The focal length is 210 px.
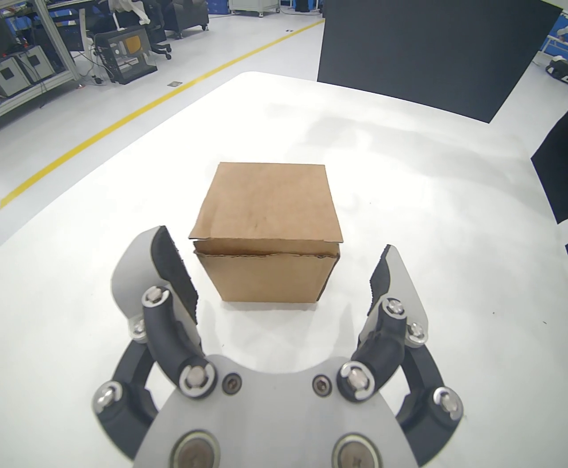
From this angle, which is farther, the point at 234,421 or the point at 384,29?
the point at 384,29

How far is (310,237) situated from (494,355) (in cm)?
19.0

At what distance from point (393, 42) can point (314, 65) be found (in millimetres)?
2256

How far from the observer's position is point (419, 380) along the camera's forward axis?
0.068 m

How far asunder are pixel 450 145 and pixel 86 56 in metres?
3.250

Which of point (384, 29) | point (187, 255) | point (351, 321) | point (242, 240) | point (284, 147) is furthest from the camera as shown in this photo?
point (384, 29)

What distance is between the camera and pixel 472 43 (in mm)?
621

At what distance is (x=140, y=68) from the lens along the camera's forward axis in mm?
2191

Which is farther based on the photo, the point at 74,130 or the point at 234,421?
the point at 74,130

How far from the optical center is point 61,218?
236mm

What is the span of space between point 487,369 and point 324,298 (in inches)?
5.40

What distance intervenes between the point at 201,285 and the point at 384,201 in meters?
0.225

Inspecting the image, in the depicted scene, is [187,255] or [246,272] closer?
[246,272]

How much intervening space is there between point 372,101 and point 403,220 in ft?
1.002

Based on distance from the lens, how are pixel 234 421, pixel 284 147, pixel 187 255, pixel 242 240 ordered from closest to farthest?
pixel 234 421
pixel 242 240
pixel 187 255
pixel 284 147

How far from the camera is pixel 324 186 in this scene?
133 millimetres

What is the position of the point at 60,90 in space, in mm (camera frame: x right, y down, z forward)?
(-2369, -1597, 2066)

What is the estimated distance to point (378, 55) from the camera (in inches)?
30.52

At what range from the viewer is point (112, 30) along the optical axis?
1884 millimetres

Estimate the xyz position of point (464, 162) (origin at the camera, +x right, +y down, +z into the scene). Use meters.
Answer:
(0.282, -0.112, 0.302)

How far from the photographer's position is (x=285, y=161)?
297 millimetres

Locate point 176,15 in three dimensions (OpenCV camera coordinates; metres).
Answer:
(-1.519, -3.341, 2.916)

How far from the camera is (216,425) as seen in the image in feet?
0.166
